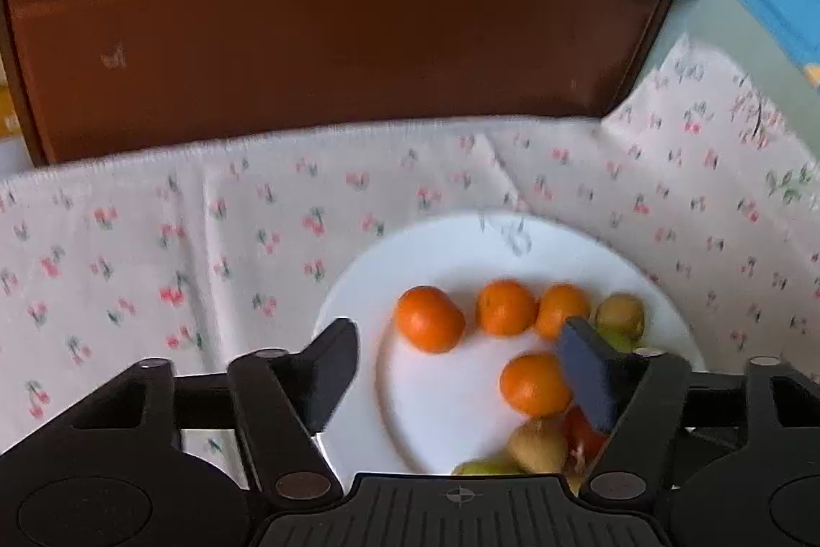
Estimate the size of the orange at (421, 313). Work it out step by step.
Real size ≈ 3.2 cm
Endpoints: (403, 295), (454, 346)
Size in pixels = sqrt((454 - 403)^2 + (346 - 295)^2) = 72 px
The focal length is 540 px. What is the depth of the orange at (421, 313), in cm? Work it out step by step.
Distance from the camera = focal length * real size / size in pixels = 540 * 3.2 / 72 = 24.0 cm
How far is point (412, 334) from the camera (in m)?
0.23
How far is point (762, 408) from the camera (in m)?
0.07
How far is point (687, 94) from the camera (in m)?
0.37
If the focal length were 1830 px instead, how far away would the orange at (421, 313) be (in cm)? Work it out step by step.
Distance from the camera = focal length * real size / size in pixels = 1830 * 3.2 / 72 = 81.3 cm
